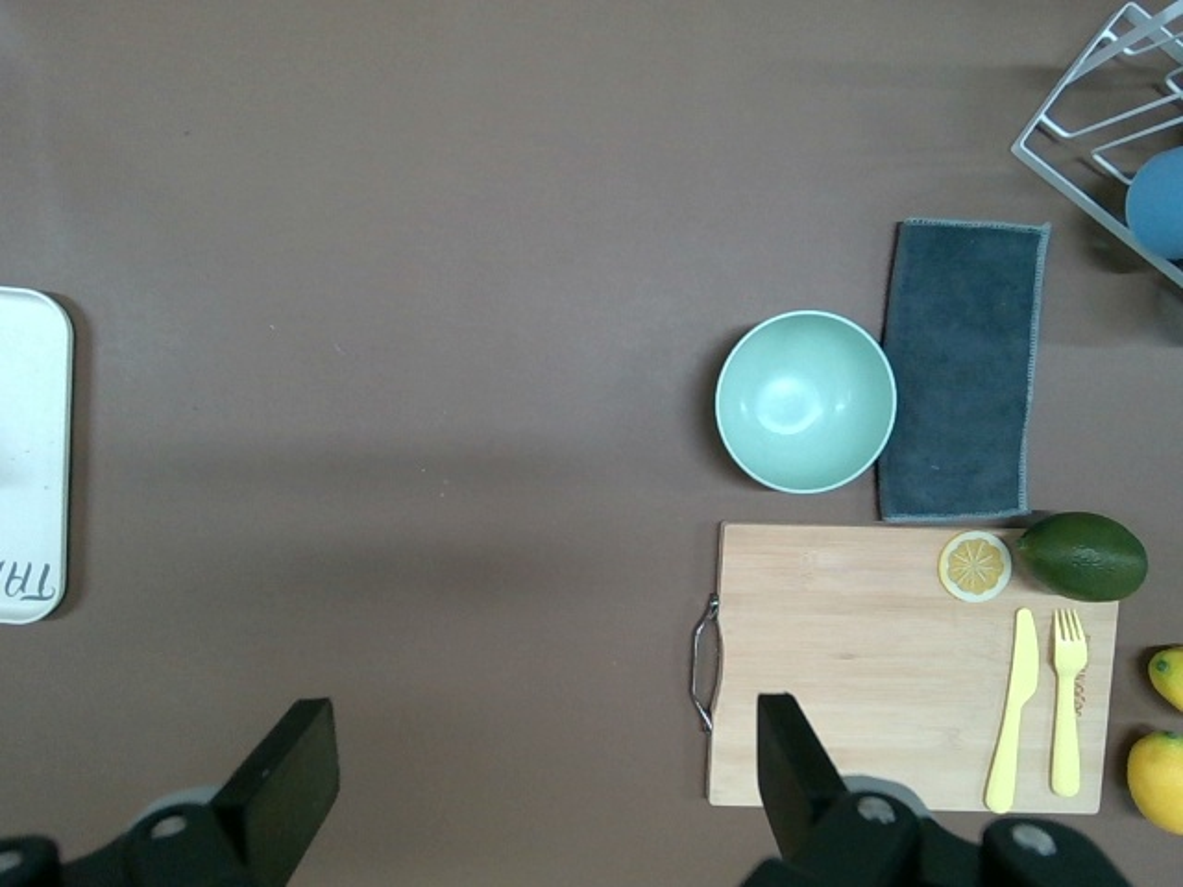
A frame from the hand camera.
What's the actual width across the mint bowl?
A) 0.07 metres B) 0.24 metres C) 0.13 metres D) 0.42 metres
C

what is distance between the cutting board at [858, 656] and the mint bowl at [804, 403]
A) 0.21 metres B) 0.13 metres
A

